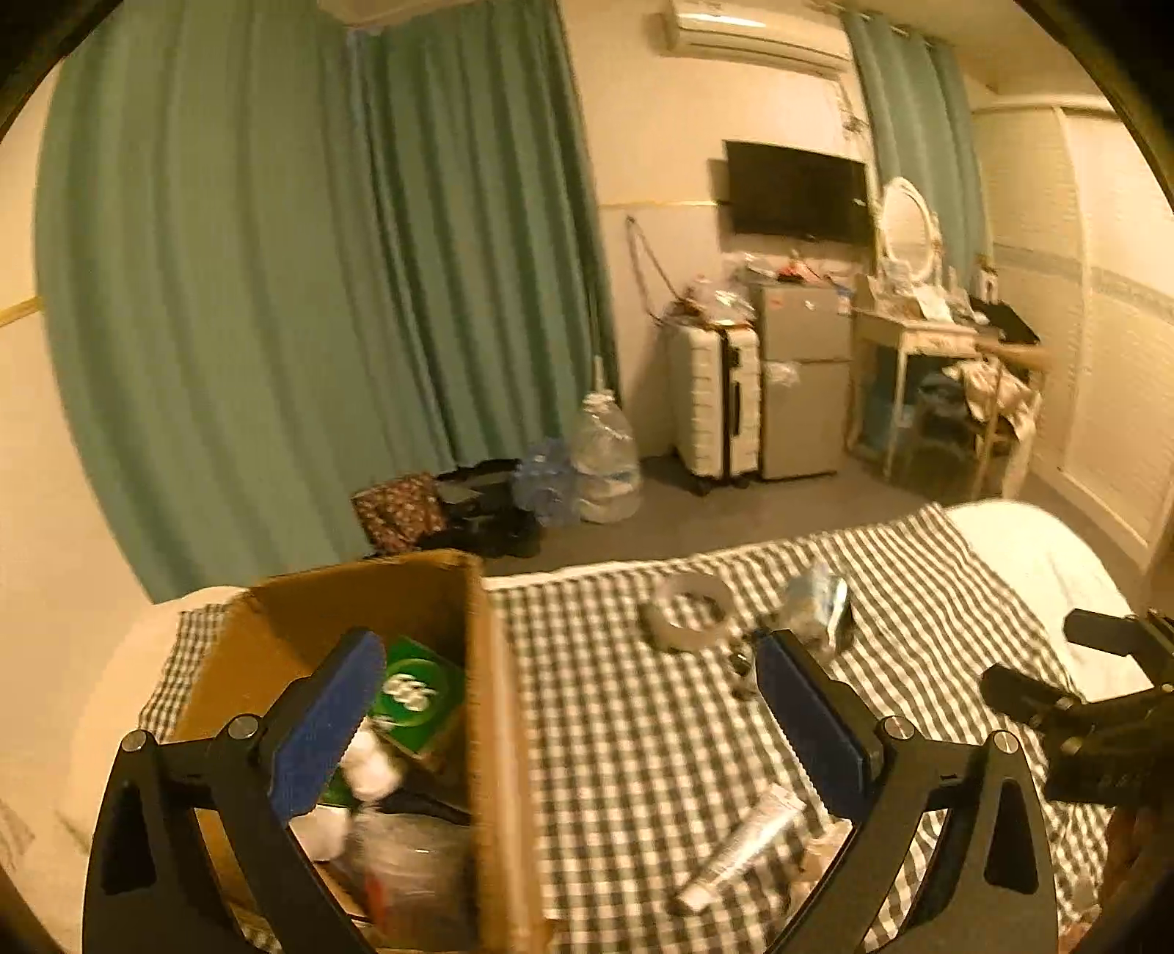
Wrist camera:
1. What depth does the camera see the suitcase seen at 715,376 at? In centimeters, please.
146.0 centimeters.
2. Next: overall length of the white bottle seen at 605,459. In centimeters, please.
45.8 centimeters.
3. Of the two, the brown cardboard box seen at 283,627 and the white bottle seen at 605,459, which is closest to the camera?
The brown cardboard box.
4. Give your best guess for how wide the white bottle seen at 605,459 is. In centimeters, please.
22.3 centimeters.
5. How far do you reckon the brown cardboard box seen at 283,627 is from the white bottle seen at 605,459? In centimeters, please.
123.9 centimeters.
